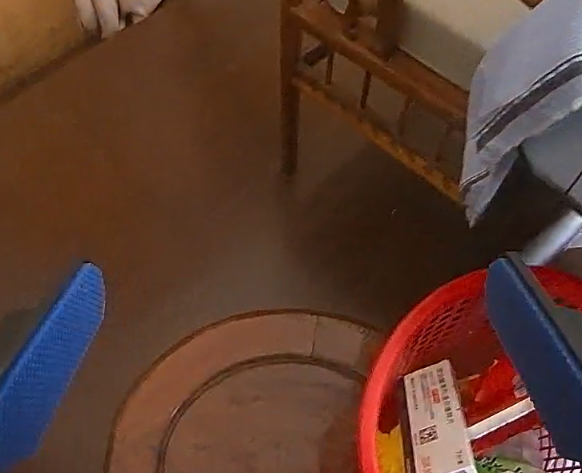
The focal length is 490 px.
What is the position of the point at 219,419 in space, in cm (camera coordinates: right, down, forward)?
(-6.4, 16.9, 42.7)

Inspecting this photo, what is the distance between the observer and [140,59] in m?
1.248

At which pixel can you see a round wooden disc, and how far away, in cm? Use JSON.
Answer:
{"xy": [247, 462], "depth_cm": 41.0}

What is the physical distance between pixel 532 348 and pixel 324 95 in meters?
0.712

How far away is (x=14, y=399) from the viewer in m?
0.072

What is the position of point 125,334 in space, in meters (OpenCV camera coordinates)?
(-0.299, 0.190, 0.866)

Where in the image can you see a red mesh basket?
[379,414]

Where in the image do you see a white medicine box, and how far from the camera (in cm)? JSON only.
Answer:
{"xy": [439, 426], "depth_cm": 32.6}

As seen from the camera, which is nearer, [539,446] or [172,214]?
[539,446]

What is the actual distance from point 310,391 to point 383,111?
44.2 cm

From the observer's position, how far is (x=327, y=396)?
0.438 meters

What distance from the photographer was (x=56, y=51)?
133.0cm

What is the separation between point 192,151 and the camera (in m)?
1.076

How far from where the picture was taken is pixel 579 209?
0.759ft

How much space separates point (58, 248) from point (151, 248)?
0.661 feet

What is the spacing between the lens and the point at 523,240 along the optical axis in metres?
0.334

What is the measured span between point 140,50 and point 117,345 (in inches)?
32.76

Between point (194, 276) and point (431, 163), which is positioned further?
point (194, 276)

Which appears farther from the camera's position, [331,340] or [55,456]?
[55,456]

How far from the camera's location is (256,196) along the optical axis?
1.014m
